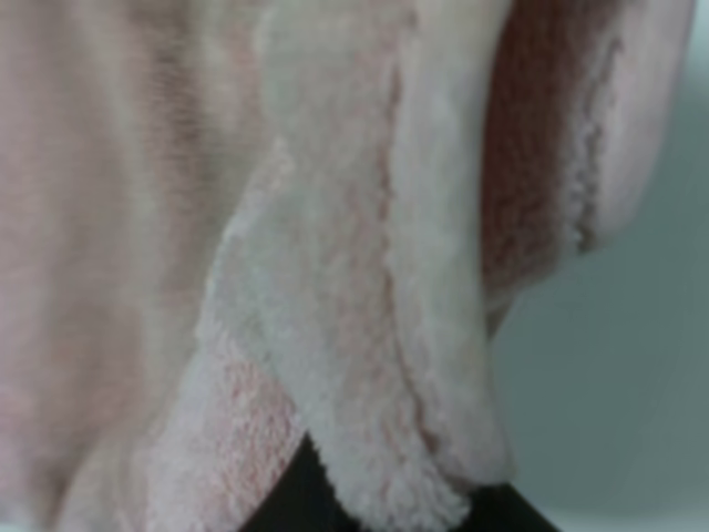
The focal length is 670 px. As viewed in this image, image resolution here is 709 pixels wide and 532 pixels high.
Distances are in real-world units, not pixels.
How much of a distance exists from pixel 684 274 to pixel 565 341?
3.9cm

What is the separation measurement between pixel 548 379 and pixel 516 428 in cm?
1.9

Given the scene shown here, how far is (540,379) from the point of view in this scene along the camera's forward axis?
210 mm

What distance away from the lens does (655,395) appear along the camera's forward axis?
0.21 m

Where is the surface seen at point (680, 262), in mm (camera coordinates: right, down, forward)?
(95, -2, 199)

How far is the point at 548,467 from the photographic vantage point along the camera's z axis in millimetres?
215

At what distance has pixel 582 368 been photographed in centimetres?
20.8

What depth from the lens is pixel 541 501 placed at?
0.22 meters

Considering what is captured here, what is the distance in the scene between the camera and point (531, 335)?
20.7 cm

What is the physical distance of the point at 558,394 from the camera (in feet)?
0.69

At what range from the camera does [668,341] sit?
8.03 inches

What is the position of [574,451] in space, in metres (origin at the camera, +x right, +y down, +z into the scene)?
(0.068, 0.057, 0.213)

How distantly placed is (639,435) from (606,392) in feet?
0.06

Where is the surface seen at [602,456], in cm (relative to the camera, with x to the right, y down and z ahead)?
(7.7, 5.8, 21.3)

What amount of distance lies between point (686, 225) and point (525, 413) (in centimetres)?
7.3

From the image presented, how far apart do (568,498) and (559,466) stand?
1.1 cm

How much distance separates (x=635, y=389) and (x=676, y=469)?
29mm

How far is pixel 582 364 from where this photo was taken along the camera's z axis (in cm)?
20.8
